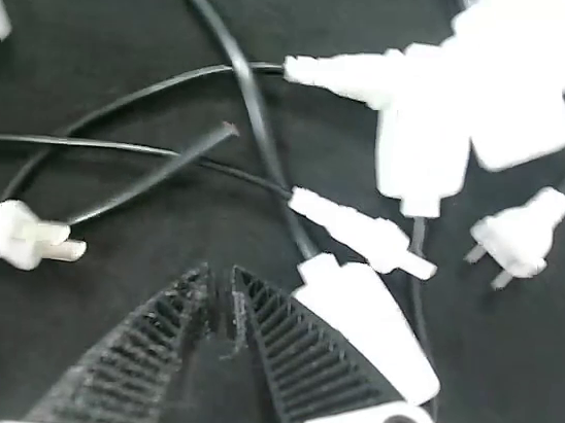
I need to know if the loose plug located at (518, 232) is closer than 300 millimeters to the camera.
Answer:
Yes
Work out which of the point at (66, 263) and the point at (491, 259) is closer to the camera.
Answer:
The point at (66, 263)
The point at (402, 345) — depth?
Answer:
154 millimeters
What's the depth to the point at (81, 21)?
Answer:
169 millimeters
Camera-to-point at (336, 206) range?
Answer:
165 millimeters
